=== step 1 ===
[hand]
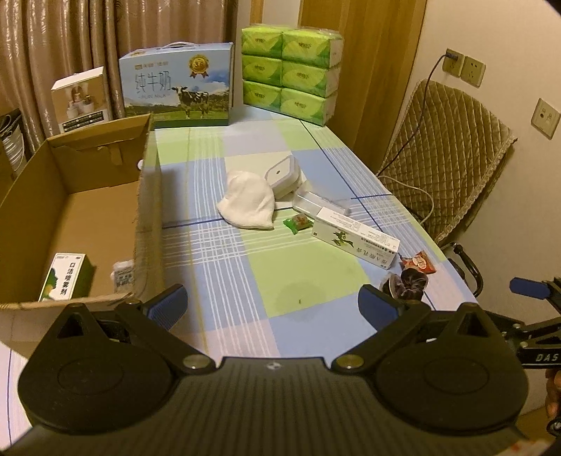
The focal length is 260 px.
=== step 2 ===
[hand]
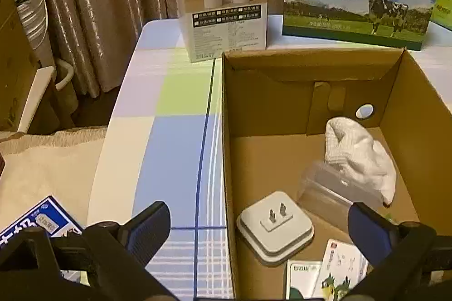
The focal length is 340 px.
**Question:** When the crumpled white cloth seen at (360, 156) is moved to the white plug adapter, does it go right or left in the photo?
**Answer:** Left

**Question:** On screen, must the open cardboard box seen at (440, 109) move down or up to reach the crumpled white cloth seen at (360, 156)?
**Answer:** Down

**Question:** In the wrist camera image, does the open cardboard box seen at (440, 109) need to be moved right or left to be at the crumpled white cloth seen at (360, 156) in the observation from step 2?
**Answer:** Left

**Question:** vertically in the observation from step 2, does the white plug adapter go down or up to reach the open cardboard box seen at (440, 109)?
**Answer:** Up

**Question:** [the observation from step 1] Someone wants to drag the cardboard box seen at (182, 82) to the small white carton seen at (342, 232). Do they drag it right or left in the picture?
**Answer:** Right

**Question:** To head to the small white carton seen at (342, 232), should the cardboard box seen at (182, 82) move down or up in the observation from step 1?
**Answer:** Down

